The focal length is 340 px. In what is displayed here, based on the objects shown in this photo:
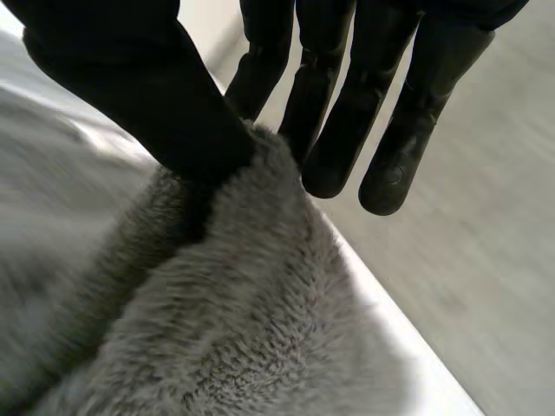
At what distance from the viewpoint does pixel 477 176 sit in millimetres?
528

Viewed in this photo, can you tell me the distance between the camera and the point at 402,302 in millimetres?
568

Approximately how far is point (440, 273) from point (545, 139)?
0.804 feet

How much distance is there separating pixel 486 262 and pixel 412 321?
14.8cm

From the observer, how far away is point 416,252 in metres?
0.565

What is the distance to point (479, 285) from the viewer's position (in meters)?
0.510

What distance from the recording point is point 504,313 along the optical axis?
1.606 ft

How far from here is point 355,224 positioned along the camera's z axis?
0.631 metres

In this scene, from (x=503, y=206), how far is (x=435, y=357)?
25.0 centimetres

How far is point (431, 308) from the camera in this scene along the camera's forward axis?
1.781ft

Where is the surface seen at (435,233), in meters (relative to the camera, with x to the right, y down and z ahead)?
(0.262, 0.046, 0.552)

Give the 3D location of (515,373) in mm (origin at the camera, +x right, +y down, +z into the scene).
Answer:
(338, 236, 475)

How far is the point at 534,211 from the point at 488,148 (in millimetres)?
113

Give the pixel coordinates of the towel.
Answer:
(217, 329)

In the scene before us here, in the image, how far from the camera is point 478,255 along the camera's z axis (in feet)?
1.692
